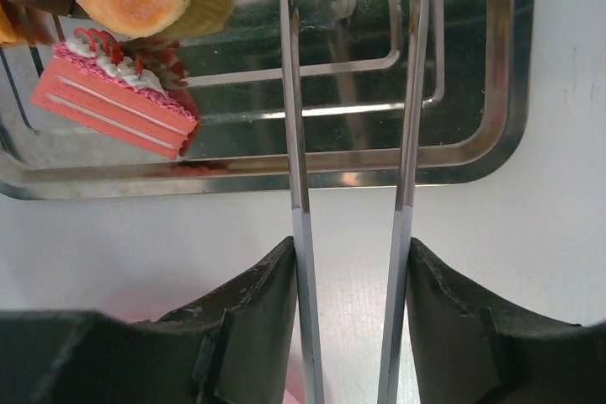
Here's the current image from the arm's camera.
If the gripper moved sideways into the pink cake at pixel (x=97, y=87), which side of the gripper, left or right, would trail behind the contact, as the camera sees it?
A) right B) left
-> A) right
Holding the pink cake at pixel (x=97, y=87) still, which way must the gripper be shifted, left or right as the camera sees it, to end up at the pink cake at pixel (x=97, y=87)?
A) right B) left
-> B) left
